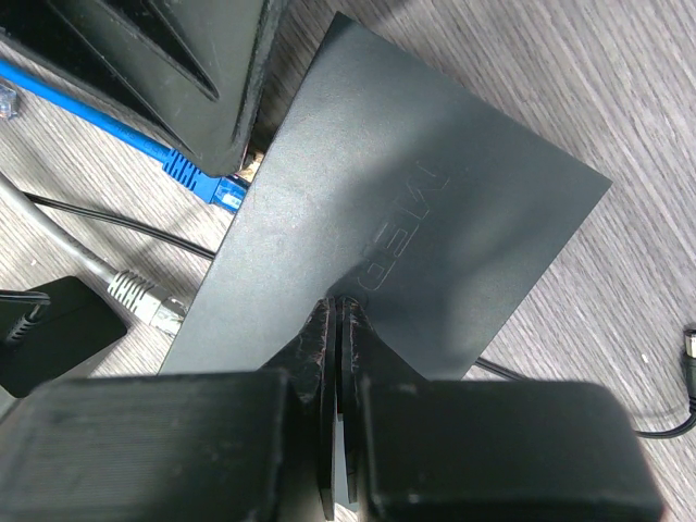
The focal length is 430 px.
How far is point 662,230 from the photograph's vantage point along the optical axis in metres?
0.16

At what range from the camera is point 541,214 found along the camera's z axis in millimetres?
136

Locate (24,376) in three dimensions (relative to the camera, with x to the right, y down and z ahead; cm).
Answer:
(-11.2, 4.0, 14.6)

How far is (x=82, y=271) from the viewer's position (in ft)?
0.62

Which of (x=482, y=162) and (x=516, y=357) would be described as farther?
(x=516, y=357)

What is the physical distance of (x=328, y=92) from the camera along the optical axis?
130mm

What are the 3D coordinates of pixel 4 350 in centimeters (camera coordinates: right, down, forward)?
(-11.9, 3.1, 14.6)

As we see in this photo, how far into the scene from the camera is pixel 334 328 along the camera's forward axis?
0.372ft

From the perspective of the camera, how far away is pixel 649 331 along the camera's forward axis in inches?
6.61

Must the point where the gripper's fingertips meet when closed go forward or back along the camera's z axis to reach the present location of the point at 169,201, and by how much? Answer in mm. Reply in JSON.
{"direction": "forward", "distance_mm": 26}

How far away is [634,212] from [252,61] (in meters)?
0.14

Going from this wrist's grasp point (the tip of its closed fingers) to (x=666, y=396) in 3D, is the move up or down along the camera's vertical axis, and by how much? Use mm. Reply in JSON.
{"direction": "down", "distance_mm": 39}

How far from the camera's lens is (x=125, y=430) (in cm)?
3.2

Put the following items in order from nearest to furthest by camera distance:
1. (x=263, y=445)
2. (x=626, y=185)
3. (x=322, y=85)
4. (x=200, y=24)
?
1. (x=263, y=445)
2. (x=200, y=24)
3. (x=322, y=85)
4. (x=626, y=185)

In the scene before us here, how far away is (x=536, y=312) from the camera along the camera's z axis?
171 millimetres

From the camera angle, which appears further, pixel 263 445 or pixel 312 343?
pixel 312 343

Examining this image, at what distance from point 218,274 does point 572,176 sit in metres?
0.12

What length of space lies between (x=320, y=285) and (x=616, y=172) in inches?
4.49

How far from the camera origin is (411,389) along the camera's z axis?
0.112ft

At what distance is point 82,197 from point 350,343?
0.479 feet

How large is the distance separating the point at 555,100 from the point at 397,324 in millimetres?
96

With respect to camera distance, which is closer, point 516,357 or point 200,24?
point 200,24

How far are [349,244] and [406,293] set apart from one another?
2.6cm

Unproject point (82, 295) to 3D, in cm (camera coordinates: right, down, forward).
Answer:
(-11.7, 1.5, 18.4)

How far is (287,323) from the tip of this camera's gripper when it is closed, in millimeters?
21

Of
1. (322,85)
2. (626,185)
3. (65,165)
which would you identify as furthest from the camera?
(65,165)

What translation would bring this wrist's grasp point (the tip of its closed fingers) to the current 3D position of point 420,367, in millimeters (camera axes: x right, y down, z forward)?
(28, 21, 5)
